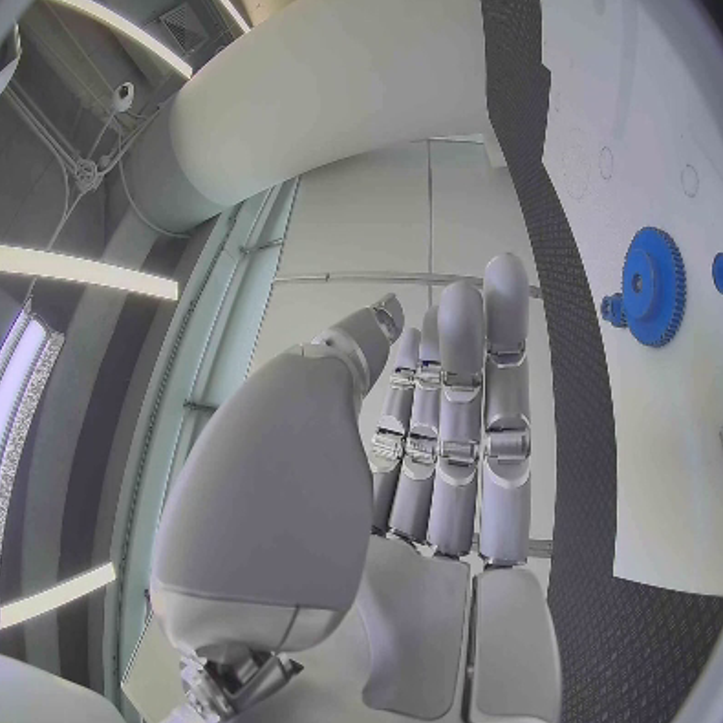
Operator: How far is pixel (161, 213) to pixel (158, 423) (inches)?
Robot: about 47.8 in
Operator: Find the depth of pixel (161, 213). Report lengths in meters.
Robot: about 1.332 m
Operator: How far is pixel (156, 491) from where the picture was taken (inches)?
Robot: about 48.1 in
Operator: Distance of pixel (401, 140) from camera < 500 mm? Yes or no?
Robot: no
